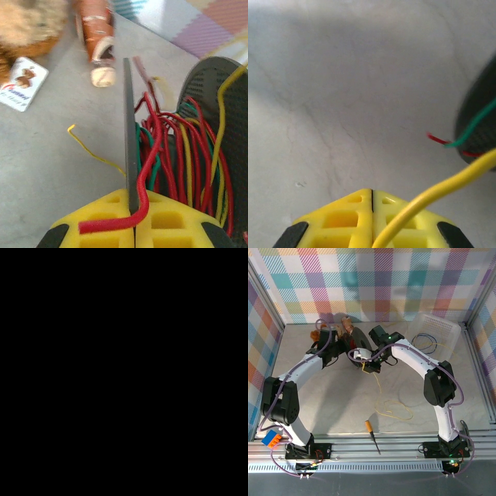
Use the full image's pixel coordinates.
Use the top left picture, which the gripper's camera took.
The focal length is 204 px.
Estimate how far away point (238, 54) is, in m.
0.424
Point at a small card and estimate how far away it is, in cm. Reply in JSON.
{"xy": [20, 91], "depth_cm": 22.2}
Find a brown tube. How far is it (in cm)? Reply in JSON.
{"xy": [96, 35], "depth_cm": 26.1}
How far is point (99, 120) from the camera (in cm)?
27.3
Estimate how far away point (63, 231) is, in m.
0.060
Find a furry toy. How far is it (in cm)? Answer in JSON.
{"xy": [11, 31], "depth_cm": 18.0}
